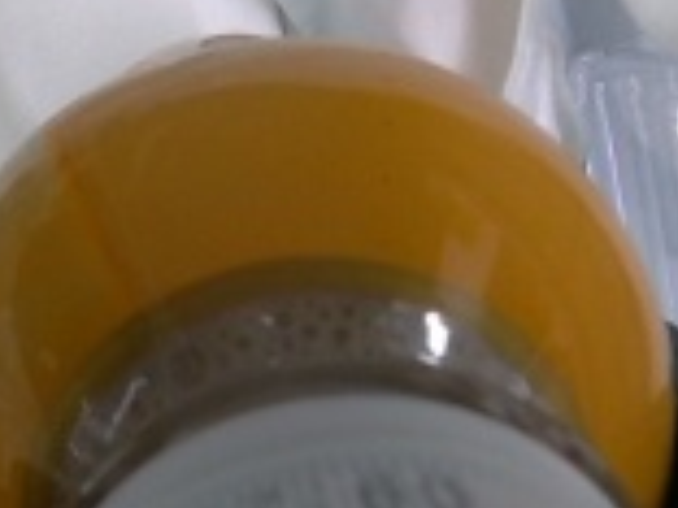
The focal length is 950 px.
<question>please estimate depth for the spot at pixel (462, 436)
(Unit: cm)</question>
<answer>6.0 centimeters.</answer>
<question>How far from the camera would you say the spot at pixel (297, 288) is, in cm?</question>
<answer>7.0 centimeters.</answer>
<question>At what distance from the camera does the spot at pixel (614, 141) appear, in cm?</question>
<answer>29.3 centimeters.</answer>
<question>From where this photo was taken, how far away is the spot at pixel (397, 384), in cm?</question>
<answer>6.4 centimeters.</answer>
